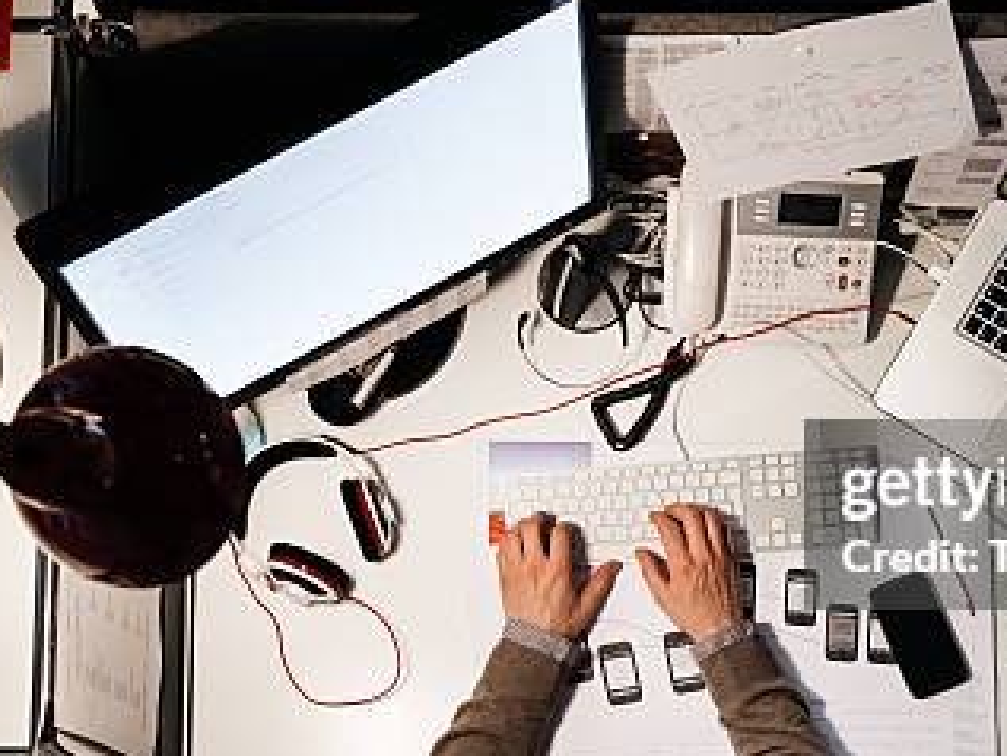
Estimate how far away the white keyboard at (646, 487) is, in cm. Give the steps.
Edge pixels: (498, 497), (823, 497)
Real span across the line of sight ≈ 31.1 cm
Span in the image = 823 - 498 = 325 px
Focal length ≈ 1710 px
Depth = focal length · real span / span in the image = 1710 · 31.1 / 325 = 163.6 cm
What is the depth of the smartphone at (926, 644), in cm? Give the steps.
Edge pixels: (892, 578), (946, 693)
Real span across the line of sight ≈ 11.9 cm
Span in the image = √((946 - 892)² + (693 - 578)²) = 127 px
Depth = focal length · real span / span in the image = 1710 · 11.9 / 127 = 160.2 cm
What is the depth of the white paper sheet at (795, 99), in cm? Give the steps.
Edge pixels: (671, 130), (967, 68)
Real span across the line of sight ≈ 25.2 cm
Span in the image = √((967 - 671)² + (130 - 68)²) = 302 px
Depth = focal length · real span / span in the image = 1710 · 25.2 / 302 = 142.7 cm
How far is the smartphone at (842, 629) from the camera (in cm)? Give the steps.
Edge pixels: (842, 603), (842, 662)
Real span across the line of sight ≈ 5.5 cm
Span in the image = 662 - 603 = 59 px
Depth = focal length · real span / span in the image = 1710 · 5.5 / 59 = 159.4 cm
